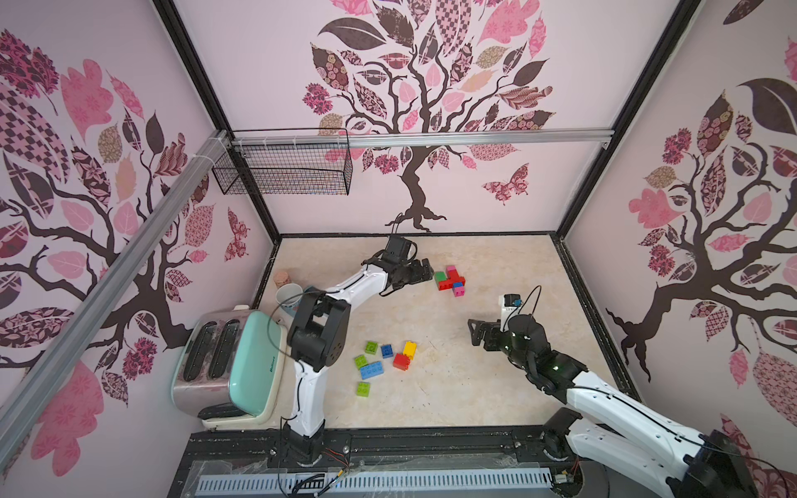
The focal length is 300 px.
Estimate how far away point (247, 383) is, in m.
0.693
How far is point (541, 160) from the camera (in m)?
1.051
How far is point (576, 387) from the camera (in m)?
0.546
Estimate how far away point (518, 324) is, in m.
0.630
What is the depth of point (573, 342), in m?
0.937
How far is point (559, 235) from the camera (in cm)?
126.4
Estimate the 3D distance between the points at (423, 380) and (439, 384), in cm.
4.7
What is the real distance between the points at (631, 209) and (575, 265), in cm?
34.1
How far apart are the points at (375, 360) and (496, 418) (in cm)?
37.0
